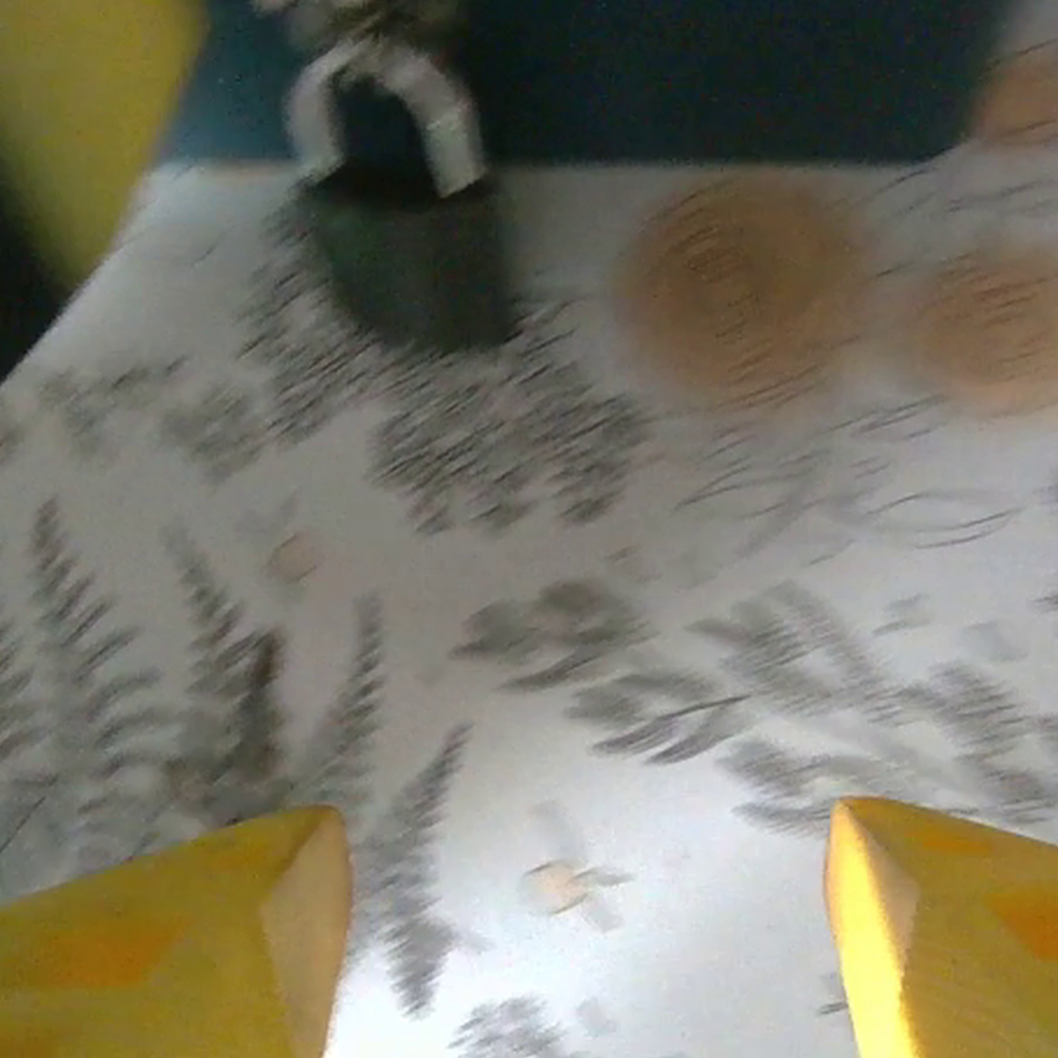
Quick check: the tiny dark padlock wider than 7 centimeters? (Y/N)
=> N
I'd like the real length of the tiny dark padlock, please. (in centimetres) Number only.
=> 4.9
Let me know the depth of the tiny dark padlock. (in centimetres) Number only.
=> 13.7
